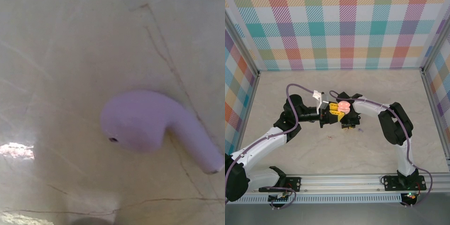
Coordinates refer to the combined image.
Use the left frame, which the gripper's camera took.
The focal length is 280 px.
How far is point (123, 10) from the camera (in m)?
0.060
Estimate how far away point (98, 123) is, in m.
0.074
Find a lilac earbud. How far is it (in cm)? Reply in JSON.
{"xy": [154, 127], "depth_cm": 6.2}
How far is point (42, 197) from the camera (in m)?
0.089
